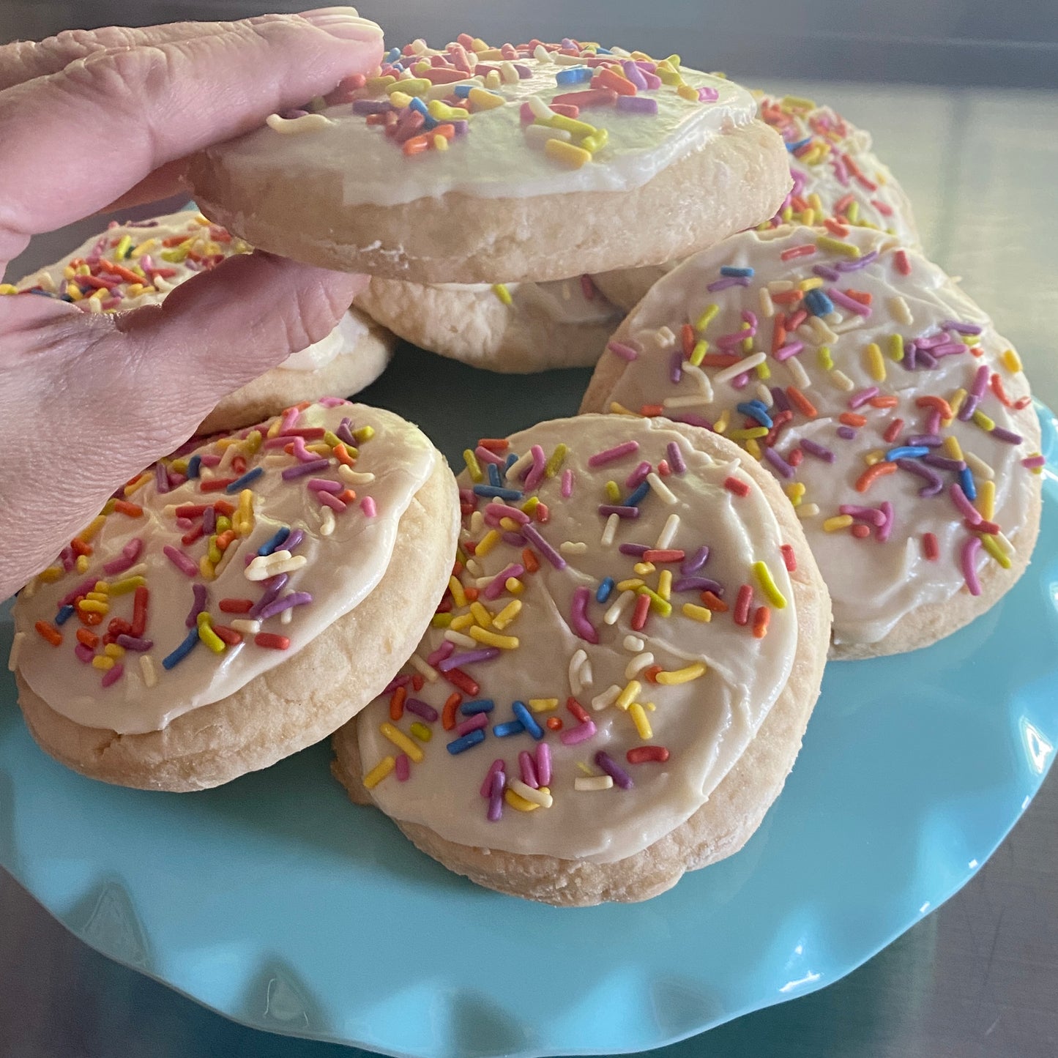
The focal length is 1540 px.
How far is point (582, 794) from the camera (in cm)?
24.2
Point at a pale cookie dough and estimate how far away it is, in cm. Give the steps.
Location: (503, 166)
Opposite edges: (194, 183), (782, 149)
Size in pixels = sqrt((782 - 194)**2 + (183 - 149)**2) = 589 px
True size ~ 8.8 cm
Depth = focal length * true size / size in pixels = 1540 * 8.8 / 589 = 23.0 cm
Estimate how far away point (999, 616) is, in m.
0.291
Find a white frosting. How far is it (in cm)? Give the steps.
Location: (497, 143)
Opposite edges: (226, 168), (751, 118)
Size in pixels = sqrt((751 - 226)**2 + (168 - 118)**2) = 527 px
True size ~ 7.9 cm
Depth = focal length * true size / size in pixels = 1540 * 7.9 / 527 = 23.1 cm
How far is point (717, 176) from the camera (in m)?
0.237
